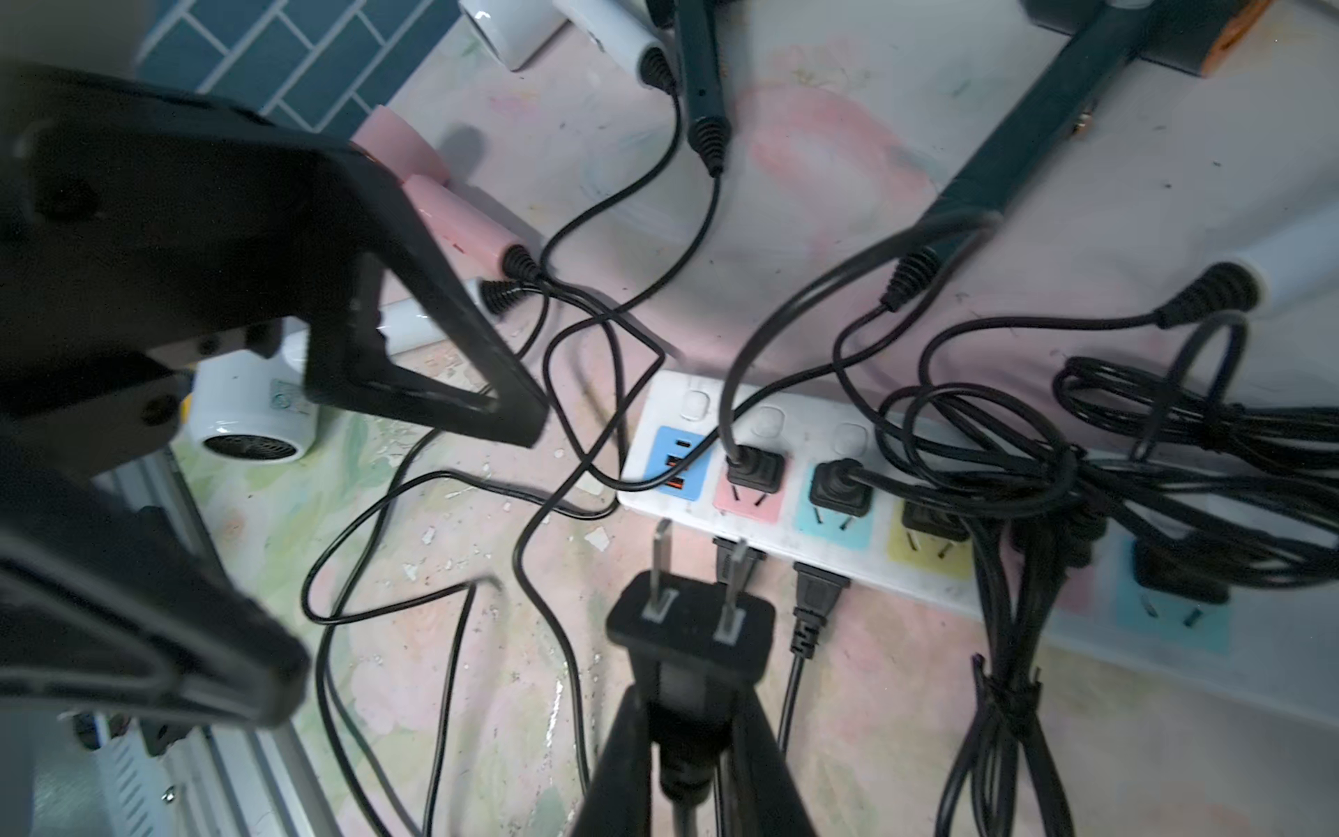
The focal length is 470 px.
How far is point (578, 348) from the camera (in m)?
0.338
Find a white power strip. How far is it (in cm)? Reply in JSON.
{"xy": [1118, 620], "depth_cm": 18.4}
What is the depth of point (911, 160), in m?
0.305
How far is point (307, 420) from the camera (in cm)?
37.7
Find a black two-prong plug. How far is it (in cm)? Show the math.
Position in the image: (844, 495)
Opposite edges: (813, 477), (872, 492)
Apparent size = sqrt((872 - 813)**2 + (492 - 477)**2) = 61 px
Real size ~ 2.7 cm
Distance from the camera = focal length * real size / apparent size = 470 * 2.7 / 61 = 20.8 cm
